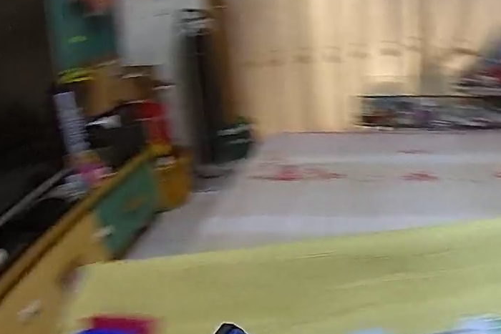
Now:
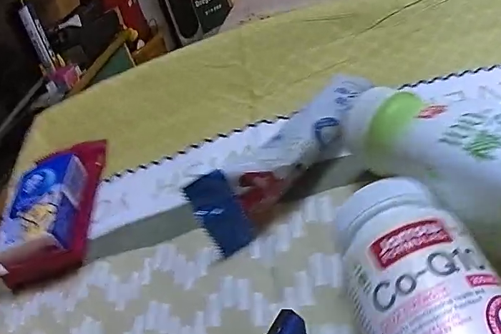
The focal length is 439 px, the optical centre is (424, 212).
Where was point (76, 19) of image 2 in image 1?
[111, 119]
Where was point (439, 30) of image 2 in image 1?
[453, 283]
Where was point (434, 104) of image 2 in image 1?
out of view
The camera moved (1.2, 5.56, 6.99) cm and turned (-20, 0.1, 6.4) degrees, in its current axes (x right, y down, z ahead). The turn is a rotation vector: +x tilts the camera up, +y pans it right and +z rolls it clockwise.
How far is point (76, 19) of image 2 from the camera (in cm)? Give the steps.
Match in image 1: (111, 119)
Lens distortion: too large to triangulate
Depth by eye ≈ 127.4 cm
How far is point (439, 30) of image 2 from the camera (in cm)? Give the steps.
Match in image 1: (453, 283)
Lens distortion: too large to triangulate
Depth by eye ≈ 28.1 cm
